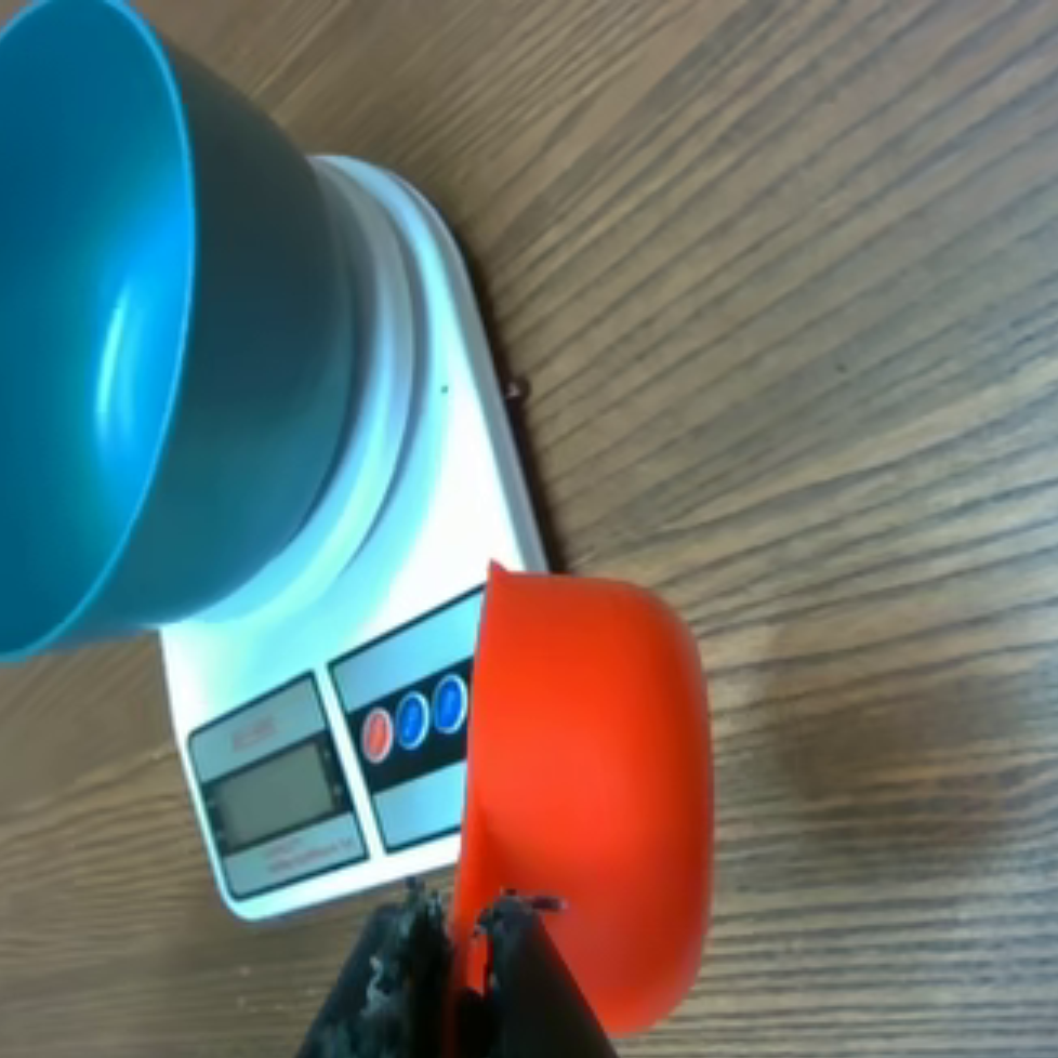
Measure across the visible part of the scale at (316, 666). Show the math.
Actual size: about 20.5 cm
Edge pixels: (256, 917), (461, 257)
Apparent size = sqrt((461 - 256)^2 + (917 - 257)^2) = 691 px
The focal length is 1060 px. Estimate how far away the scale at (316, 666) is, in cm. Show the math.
Depth = focal length * actual size / apparent size = 1060 * 20.5 / 691 = 31.4 cm
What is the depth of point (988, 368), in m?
0.209
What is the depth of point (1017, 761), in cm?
20.1
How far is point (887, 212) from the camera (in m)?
0.224
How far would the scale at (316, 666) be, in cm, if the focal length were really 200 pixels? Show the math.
Depth = focal length * actual size / apparent size = 200 * 20.5 / 691 = 5.9 cm
